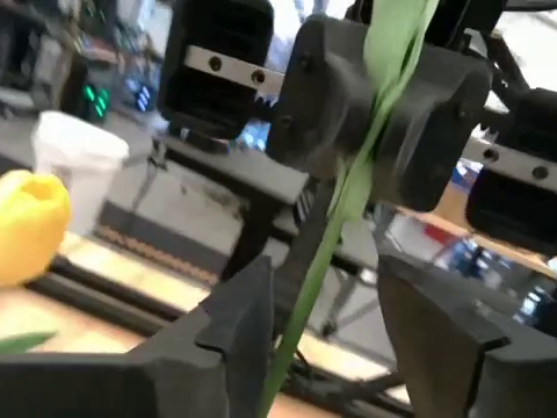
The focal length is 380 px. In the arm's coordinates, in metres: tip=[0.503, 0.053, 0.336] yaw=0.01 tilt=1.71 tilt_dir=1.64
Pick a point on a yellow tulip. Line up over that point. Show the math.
Yellow tulip: pixel (8, 228)
Spot straight below the gripper: (323, 278)
Gap right in the image ~ -0.097 m
Gap up in the image ~ 0.014 m
Image right, in the arm's axes = (cos(yaw), sin(yaw)) = (cos(0.01), sin(0.01)) = (1.000, 0.010)
Image up, in the arm's axes = (-sin(yaw), cos(yaw)) = (-0.010, 1.000)
Move = gap right * image right + gap up * image up = -0.097 * (1.000, 0.010) + 0.014 * (-0.010, 1.000) = (-0.097, 0.013) m
Target = tip + move = (0.503, 0.053) + (-0.097, 0.013) = (0.406, 0.066) m
Distance to move = sqrt((-0.097)**2 + 0.013**2) = 0.098 m
Lined up to begin with (within 0.02 m)? 0.098 >= 0.02, so no
